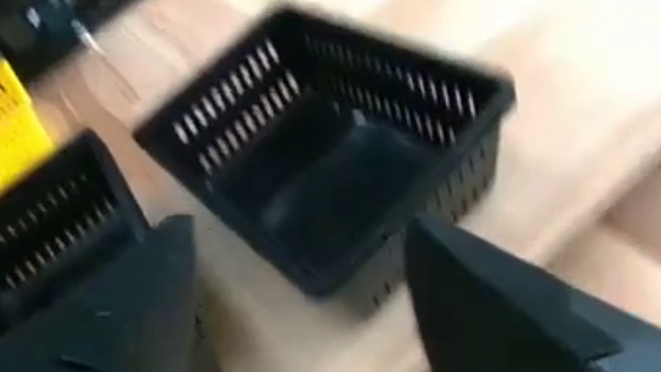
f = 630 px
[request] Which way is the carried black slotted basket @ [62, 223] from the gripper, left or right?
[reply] left
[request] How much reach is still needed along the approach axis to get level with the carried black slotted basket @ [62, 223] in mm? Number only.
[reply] 218
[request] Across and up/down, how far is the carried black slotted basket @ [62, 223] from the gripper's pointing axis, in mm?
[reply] left by 116, then down by 118
